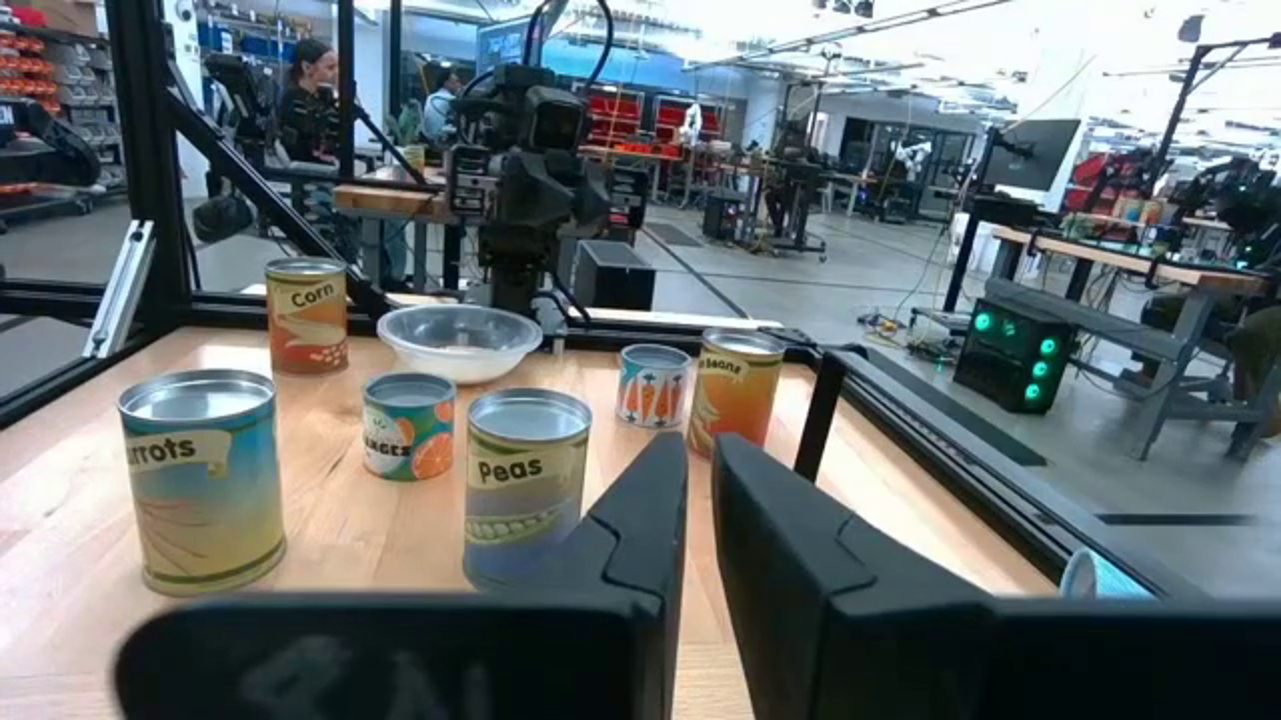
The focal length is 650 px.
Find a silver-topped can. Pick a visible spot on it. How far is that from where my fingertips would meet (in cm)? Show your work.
Where the fingertips would meet: at (700, 467), depth: about 10.9 cm
Silver-topped can: at (527, 423), depth: about 34.1 cm
Forward = object depth - fingertip depth = 34.1 - 10.9 = 23.2 cm
Right of the fingertips: about -6.8 cm
Down from the fingertips: about 1.6 cm
Straight-line distance = sqrt(forward^2 + right^2 + down^2) = sqrt(23.2^2 + (-6.8)^2 + 1.6^2) = 24.2 cm
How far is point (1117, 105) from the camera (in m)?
4.221
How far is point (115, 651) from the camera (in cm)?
28.8
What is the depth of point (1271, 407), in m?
2.977
